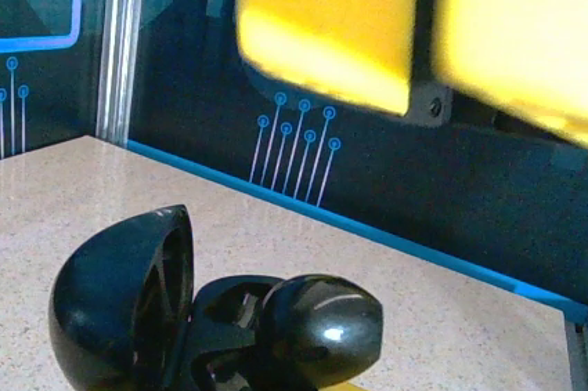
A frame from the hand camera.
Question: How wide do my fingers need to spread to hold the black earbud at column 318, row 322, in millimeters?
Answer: 17

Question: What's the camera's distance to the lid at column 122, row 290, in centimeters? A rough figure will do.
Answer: 7

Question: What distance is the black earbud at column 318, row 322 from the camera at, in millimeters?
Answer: 66

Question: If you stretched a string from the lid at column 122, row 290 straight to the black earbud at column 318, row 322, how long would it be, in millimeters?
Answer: 25

